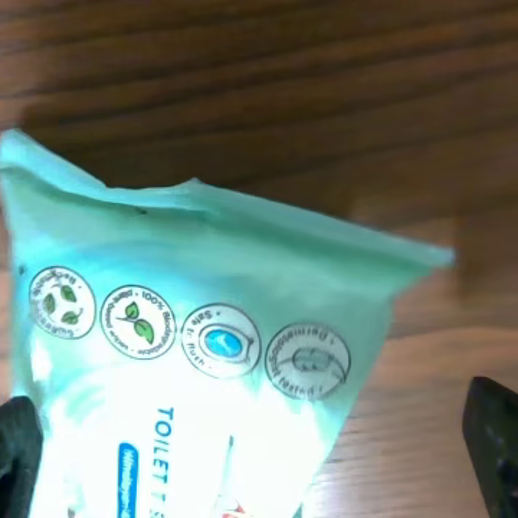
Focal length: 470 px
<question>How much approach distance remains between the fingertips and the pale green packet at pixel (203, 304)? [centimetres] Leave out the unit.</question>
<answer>0.7</answer>
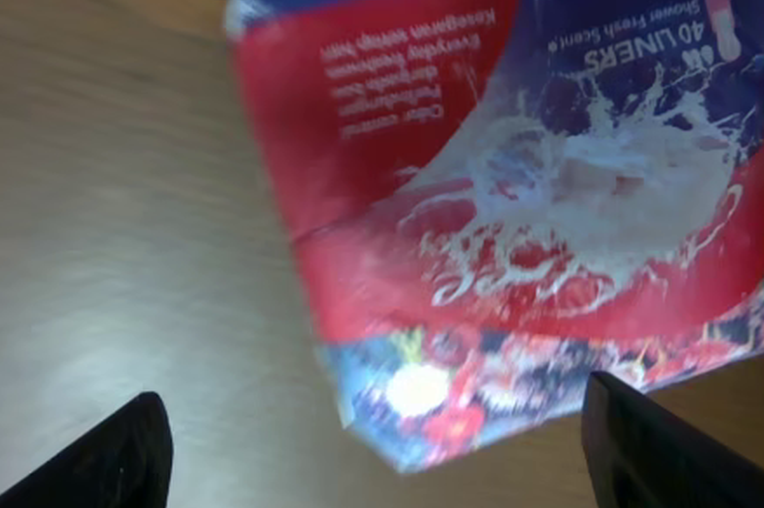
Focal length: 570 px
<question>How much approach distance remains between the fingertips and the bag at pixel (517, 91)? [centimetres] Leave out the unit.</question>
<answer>6.3</answer>
